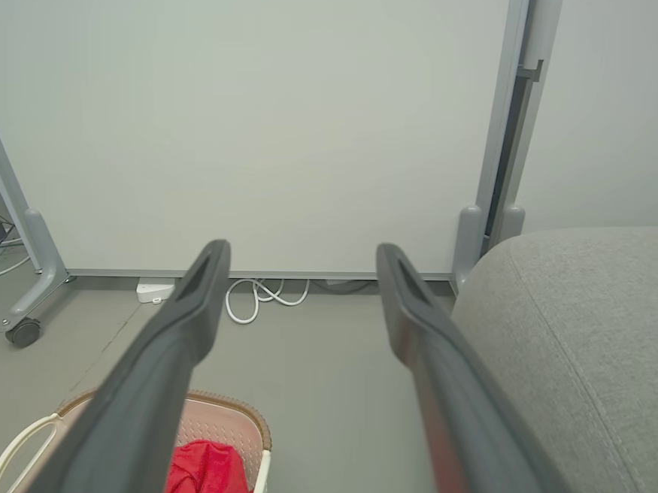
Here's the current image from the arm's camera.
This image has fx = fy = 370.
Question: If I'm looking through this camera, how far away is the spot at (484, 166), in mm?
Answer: Approx. 690mm

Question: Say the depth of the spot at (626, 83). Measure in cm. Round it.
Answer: Approx. 60cm

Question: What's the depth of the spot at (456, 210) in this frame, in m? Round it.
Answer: Approx. 0.74m

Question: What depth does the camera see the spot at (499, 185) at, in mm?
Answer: Approx. 725mm

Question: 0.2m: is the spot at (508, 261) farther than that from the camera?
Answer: Yes

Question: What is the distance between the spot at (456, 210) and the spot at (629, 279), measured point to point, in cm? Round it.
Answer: Approx. 42cm

